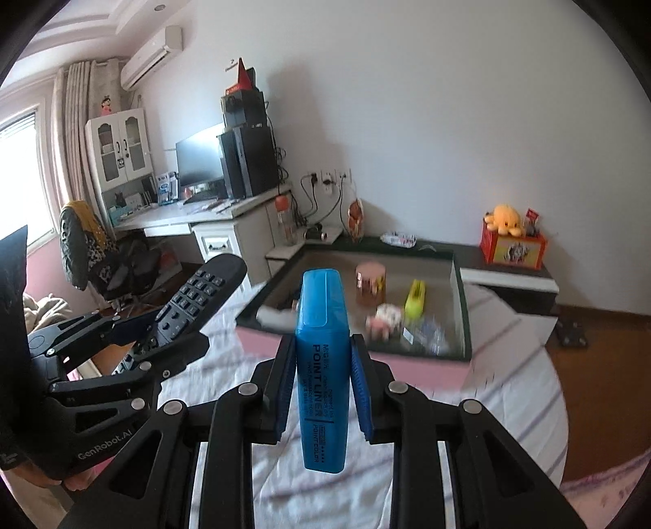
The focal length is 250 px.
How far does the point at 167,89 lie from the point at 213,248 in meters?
1.581

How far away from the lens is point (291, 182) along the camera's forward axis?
1.381 meters

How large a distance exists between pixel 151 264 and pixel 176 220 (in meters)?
0.647

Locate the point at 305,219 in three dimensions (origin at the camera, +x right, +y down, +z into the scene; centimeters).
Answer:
(-8.8, -35.6, 146.6)

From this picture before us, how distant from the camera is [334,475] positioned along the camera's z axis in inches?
6.77

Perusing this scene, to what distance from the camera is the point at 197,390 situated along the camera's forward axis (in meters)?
0.264

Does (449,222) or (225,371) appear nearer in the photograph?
(225,371)

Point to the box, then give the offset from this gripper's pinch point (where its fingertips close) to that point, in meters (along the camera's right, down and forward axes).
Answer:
(462, 309), offset (0.172, 0.001, 0.140)

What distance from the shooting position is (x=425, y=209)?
1.186 meters

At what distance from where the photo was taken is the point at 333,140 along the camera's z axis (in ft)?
3.853

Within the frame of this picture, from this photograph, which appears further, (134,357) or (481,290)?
(481,290)

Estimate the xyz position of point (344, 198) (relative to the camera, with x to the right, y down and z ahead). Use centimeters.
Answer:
(13.3, -44.1, 132.9)

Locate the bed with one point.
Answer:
(491, 404)

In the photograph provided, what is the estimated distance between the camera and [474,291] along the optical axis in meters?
0.361

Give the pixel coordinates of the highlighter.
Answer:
[322,366]

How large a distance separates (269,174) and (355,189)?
1.551 ft

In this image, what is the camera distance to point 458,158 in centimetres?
98.1

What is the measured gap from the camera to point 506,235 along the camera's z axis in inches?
34.85

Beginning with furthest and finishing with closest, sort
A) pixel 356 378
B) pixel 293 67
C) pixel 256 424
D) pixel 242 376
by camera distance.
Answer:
pixel 293 67 > pixel 242 376 > pixel 356 378 > pixel 256 424

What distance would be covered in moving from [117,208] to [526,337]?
2519 mm
